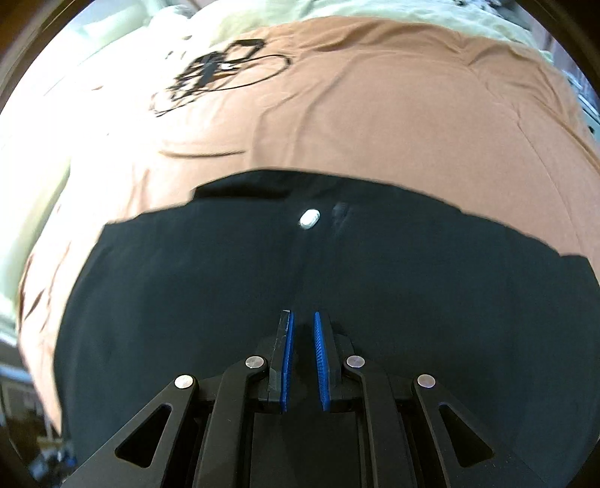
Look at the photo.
Point to the small pale button, then give the depth in millimetres. x=309, y=218, 144 millimeters
Do you have the trousers in sight? Answer yes or no. yes
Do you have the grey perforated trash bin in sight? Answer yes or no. no
Can you tell if the point at x=250, y=159 is closer to the camera than the point at x=218, y=181? Answer yes or no. no
How far away does the point at x=479, y=119 sit from the point where this was shot? In millimetres, please. 202 millimeters
